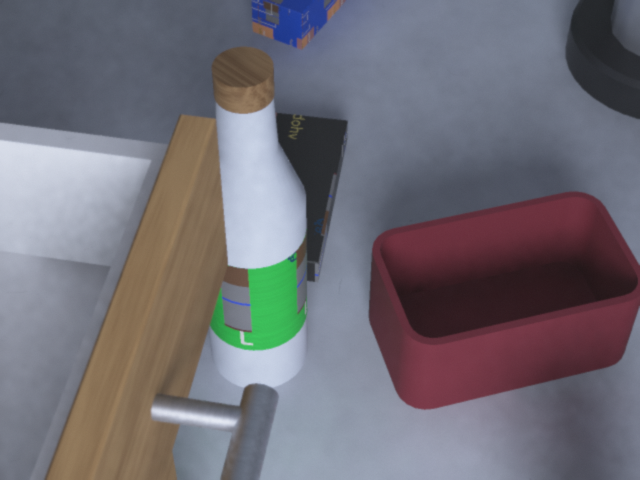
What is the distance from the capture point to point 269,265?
656mm

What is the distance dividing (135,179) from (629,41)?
0.579 m

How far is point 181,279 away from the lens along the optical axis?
373mm

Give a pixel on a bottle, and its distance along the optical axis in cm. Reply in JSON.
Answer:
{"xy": [257, 230], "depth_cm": 63.5}

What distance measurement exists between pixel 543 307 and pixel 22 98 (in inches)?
16.41

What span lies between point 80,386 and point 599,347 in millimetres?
472

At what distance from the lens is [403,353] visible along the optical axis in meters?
0.703

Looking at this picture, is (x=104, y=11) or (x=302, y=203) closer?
(x=302, y=203)

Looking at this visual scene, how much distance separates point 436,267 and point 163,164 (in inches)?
16.44

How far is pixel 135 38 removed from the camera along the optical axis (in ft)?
3.145

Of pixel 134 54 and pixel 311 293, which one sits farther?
pixel 134 54

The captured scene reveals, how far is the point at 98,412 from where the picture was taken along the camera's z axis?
317 millimetres

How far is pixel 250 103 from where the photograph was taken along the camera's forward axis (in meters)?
0.585

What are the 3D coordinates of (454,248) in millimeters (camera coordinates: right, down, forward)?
(84, 5, 764)

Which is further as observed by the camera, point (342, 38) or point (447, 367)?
point (342, 38)

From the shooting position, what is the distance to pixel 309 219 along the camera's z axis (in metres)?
0.805

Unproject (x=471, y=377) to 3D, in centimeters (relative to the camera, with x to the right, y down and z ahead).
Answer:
(8.9, 8.1, 71.8)

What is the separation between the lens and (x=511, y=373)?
2.384 ft
